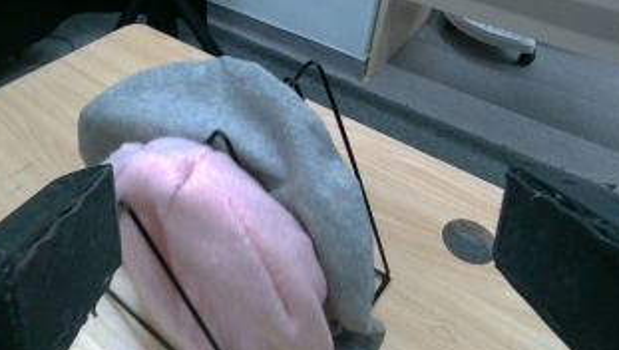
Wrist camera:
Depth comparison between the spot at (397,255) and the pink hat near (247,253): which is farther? The spot at (397,255), by depth.
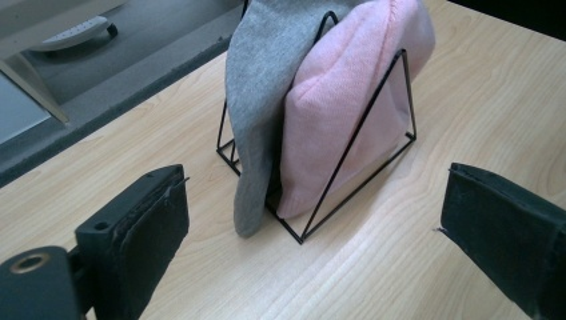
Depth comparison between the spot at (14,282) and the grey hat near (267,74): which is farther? The grey hat near (267,74), by depth.
